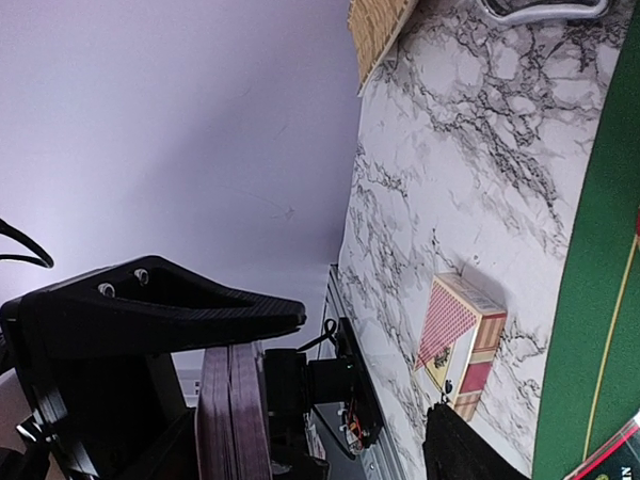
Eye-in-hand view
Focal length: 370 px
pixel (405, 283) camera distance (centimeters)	34.8
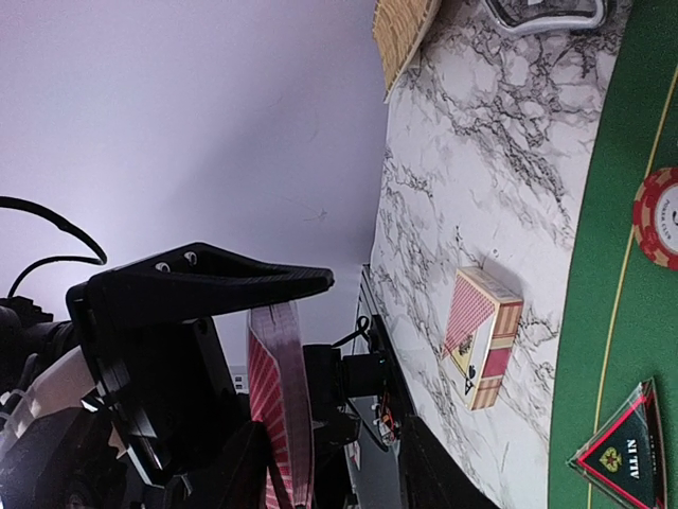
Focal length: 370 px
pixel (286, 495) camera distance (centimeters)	9.4
